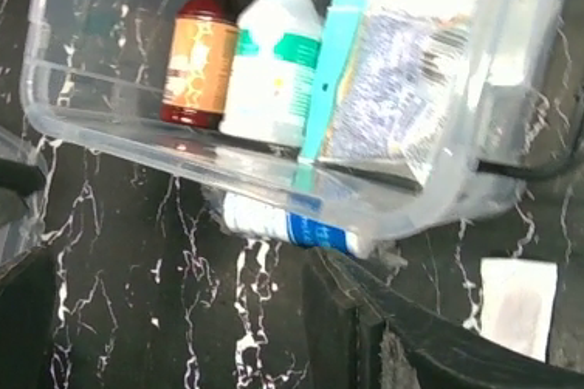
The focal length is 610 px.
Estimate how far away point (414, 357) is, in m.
0.078
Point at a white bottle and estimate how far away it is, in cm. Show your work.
Location: (268, 90)
Edges: (239, 38), (317, 51)
Size in pixels = sqrt((317 - 239)**2 + (51 - 38)**2) = 79 px
Actual size ~ 4.0 cm
Distance = focal length * actual size / size in pixels = 610 * 4.0 / 79 = 30.9 cm
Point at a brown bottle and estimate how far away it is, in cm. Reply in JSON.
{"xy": [203, 45], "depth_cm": 33.2}
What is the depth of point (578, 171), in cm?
26.0
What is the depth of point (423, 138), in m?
0.252
